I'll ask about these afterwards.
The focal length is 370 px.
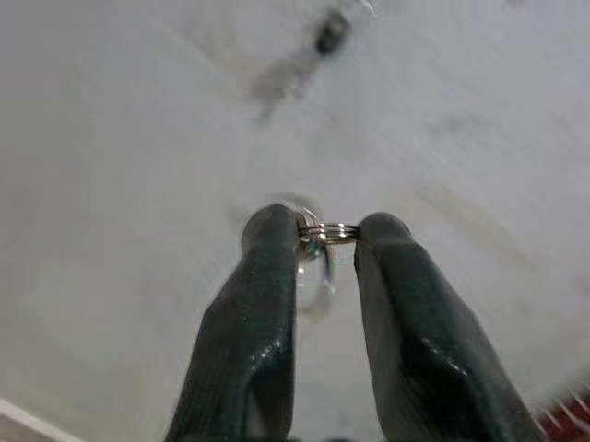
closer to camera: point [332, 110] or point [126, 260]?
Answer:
point [332, 110]
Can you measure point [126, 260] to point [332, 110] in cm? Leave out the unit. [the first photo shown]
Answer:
32.2
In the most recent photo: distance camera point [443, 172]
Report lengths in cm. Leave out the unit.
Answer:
36.6
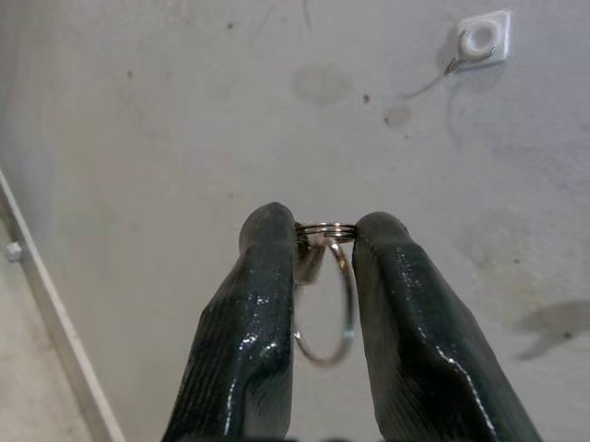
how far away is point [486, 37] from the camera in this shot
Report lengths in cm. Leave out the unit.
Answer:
32.1
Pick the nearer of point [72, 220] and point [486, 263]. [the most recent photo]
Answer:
point [486, 263]
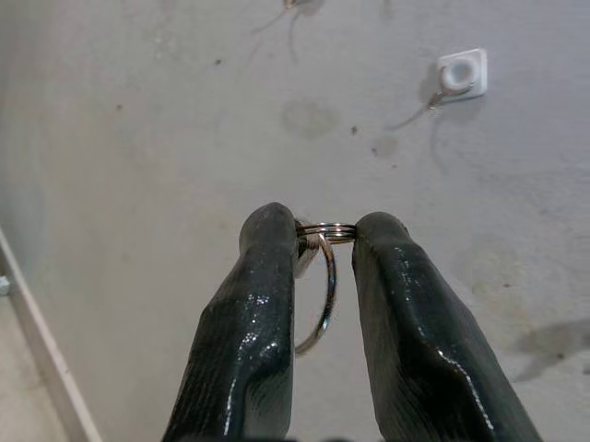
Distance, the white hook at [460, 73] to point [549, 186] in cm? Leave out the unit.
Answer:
12.5
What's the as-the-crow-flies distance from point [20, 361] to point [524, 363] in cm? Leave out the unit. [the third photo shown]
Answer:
104.1
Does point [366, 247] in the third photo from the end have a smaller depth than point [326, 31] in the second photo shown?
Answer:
yes
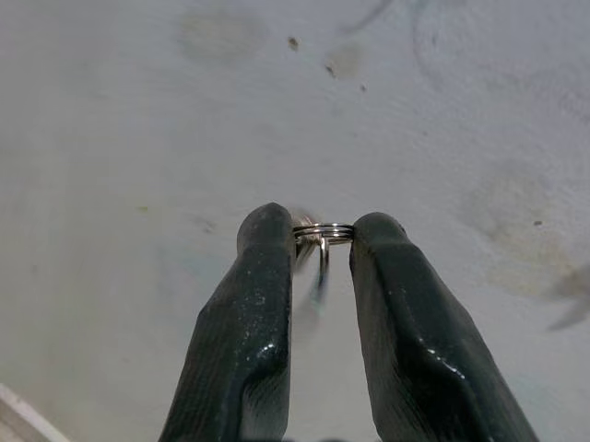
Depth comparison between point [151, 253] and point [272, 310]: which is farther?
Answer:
point [151, 253]
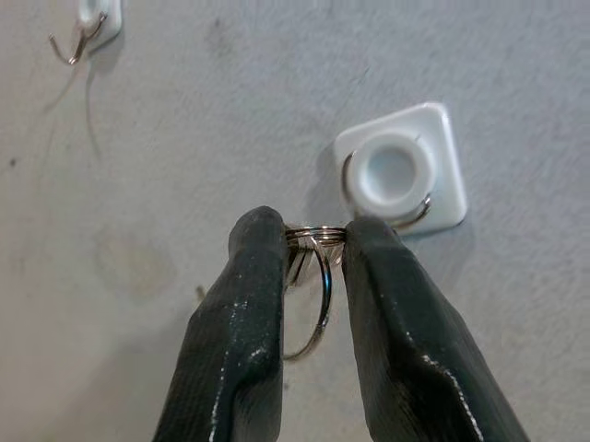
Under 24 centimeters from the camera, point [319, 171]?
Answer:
yes
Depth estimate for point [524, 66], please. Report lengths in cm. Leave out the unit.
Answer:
11.3
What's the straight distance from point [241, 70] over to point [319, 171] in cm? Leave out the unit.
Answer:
6.2
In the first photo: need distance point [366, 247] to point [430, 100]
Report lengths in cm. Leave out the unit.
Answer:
29.9
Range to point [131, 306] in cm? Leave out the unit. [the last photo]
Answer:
21.8
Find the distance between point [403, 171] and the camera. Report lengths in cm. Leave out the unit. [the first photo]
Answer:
37.2
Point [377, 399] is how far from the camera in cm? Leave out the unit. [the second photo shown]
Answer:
7.3
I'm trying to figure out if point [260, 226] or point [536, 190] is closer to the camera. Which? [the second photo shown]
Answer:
point [260, 226]
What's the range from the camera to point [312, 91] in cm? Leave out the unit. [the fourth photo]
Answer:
26.3
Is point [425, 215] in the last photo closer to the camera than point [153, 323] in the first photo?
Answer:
yes
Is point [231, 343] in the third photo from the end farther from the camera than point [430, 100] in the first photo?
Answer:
no
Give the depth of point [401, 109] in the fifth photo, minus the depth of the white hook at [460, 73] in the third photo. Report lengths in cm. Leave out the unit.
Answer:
-20.2
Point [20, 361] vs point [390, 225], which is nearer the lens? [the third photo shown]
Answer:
point [390, 225]
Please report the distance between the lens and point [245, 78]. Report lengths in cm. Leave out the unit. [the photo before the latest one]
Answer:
27.9
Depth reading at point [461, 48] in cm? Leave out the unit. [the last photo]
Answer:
12.2
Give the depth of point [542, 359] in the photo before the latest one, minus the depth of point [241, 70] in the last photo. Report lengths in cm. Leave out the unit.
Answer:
8.8
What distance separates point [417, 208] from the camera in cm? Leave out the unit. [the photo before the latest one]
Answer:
26.0
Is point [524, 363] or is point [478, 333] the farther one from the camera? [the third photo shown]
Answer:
point [524, 363]
